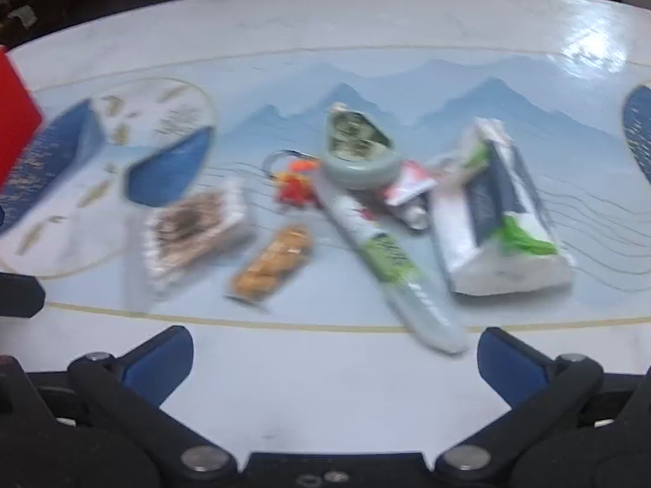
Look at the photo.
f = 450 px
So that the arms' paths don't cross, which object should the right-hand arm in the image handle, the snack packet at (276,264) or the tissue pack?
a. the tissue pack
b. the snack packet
a. the tissue pack
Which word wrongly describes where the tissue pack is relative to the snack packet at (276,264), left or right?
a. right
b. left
b. left
